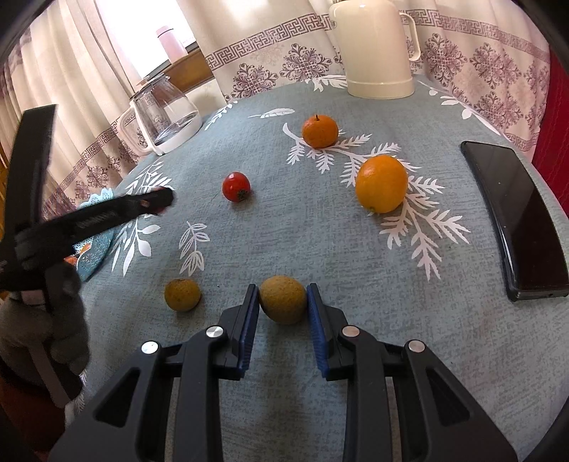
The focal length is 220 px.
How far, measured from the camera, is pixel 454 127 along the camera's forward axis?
176 millimetres

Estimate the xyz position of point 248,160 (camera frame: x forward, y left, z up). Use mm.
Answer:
(260, 44, 93)

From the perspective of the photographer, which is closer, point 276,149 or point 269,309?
point 269,309

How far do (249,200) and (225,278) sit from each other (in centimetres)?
8.2

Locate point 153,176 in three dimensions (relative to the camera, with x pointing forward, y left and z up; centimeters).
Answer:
(36.9, 25.7, 11.4)

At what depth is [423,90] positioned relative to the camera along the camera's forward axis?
0.854ft

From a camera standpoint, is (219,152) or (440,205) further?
(219,152)

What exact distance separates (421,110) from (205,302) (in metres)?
0.337

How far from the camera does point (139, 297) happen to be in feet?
0.569

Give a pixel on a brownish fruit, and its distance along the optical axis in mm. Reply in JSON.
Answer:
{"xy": [282, 299], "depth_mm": 108}

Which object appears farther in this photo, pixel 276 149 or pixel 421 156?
pixel 276 149

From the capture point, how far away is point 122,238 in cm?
26.7

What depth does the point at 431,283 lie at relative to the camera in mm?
102

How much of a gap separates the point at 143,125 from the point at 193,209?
369 mm

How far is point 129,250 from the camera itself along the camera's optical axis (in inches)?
9.26

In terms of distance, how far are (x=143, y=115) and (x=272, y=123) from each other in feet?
1.134

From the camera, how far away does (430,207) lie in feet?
0.435

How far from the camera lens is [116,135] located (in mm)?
594
